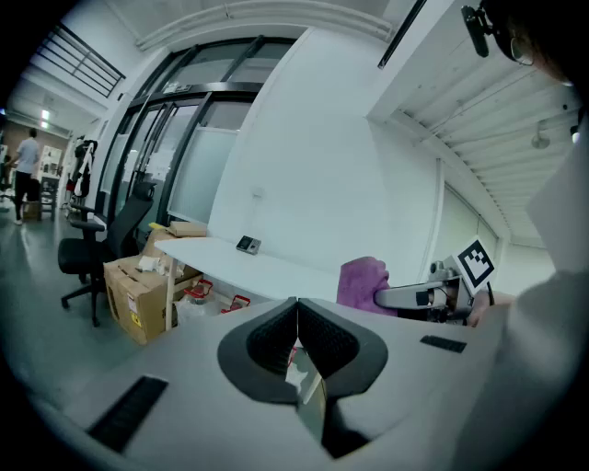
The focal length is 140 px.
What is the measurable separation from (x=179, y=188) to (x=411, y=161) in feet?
9.558

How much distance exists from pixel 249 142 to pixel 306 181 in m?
0.672

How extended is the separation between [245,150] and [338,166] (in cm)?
88.4

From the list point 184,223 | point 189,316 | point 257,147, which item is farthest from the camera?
point 257,147

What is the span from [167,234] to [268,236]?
85.4 cm

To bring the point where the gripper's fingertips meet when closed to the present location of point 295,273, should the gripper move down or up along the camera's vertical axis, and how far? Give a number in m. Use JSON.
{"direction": "down", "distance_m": 0.201}

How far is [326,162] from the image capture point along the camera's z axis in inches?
46.31

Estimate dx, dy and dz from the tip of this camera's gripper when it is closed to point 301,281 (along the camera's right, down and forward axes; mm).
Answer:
(30, 214, 664)

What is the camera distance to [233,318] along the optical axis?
0.241ft

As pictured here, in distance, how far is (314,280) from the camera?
0.854m

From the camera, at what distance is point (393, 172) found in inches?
47.00

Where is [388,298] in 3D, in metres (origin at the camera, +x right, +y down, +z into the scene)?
(0.140, 0.095, 0.173)

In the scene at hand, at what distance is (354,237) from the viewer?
122.2cm

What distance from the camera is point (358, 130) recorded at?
1159 mm

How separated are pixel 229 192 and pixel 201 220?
712 millimetres

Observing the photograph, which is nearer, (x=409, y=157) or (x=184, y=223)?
(x=184, y=223)

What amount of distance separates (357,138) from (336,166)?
0.416m

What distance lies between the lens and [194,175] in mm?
1497

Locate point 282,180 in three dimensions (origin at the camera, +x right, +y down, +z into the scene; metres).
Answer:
(-0.105, -0.480, 1.181)

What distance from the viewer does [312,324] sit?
8.6 cm

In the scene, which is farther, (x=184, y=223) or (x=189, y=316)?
(x=184, y=223)

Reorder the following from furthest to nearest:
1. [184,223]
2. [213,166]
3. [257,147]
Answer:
[213,166] > [257,147] > [184,223]

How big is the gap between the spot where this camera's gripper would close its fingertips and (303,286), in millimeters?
632

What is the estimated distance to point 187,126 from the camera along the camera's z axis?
4.373 feet

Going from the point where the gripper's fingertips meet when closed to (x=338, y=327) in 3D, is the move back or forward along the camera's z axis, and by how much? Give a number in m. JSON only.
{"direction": "back", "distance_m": 0.043}

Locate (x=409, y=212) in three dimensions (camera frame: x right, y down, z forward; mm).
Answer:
(1230, -243, 1226)
